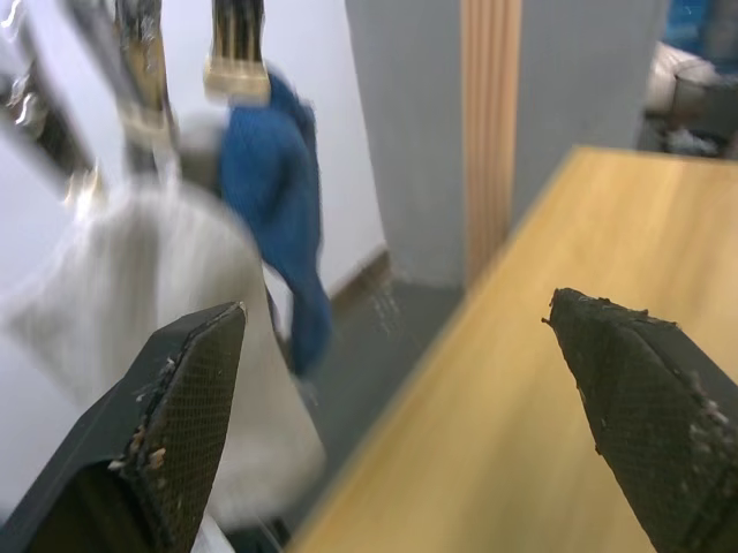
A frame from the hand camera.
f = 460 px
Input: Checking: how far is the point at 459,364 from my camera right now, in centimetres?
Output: Somewhere near 27.1 centimetres.
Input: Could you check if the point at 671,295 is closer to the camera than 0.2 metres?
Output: No.
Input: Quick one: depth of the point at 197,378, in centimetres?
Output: I'd say 7.4 centimetres.
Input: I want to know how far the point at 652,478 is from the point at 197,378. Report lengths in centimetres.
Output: Somewhere around 7.5 centimetres.
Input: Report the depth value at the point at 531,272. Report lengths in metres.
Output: Estimated at 0.320 metres.
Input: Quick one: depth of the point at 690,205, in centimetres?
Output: It's about 34.9 centimetres away.
